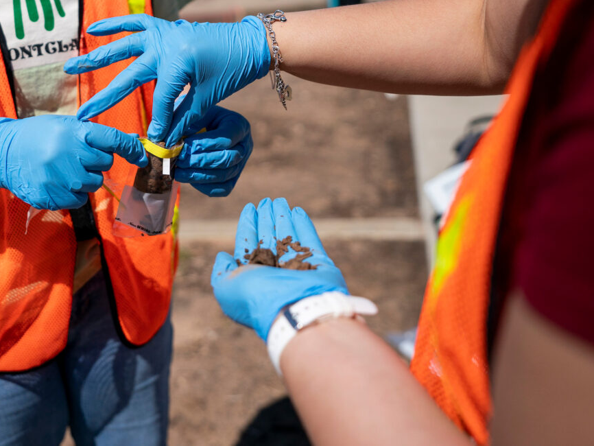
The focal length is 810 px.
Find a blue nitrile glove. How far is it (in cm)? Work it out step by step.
Pixel: (175, 66)
Endpoints: (68, 73), (269, 57)
Span in the image = √((269 − 68)² + (73 − 57)²) = 202 px
Real span ≈ 18.0 cm
Depth = focal length × real span / span in the image = 810 × 18.0 / 202 = 72.2 cm
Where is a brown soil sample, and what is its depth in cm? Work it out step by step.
Pixel: (281, 250)
Endpoints: (237, 261), (311, 255)
Span in the image = √((311 − 237)² + (261 − 255)²) = 74 px
Real span ≈ 5.5 cm
Depth = focal length × real span / span in the image = 810 × 5.5 / 74 = 60.2 cm
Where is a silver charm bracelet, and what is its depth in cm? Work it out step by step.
Pixel: (276, 56)
Endpoints: (270, 14), (284, 108)
Span in the image = √((284 − 270)² + (108 − 14)²) = 95 px
Real span ≈ 9.2 cm
Depth = focal length × real span / span in the image = 810 × 9.2 / 95 = 78.4 cm
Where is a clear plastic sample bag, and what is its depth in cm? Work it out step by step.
Pixel: (149, 195)
Endpoints: (134, 237), (167, 148)
Span in the image = √((167 − 134)² + (237 − 148)²) = 95 px
Real span ≈ 8.7 cm
Depth = focal length × real span / span in the image = 810 × 8.7 / 95 = 74.2 cm
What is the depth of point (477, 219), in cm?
48.0
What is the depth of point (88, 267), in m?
0.80
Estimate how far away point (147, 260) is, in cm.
79.8
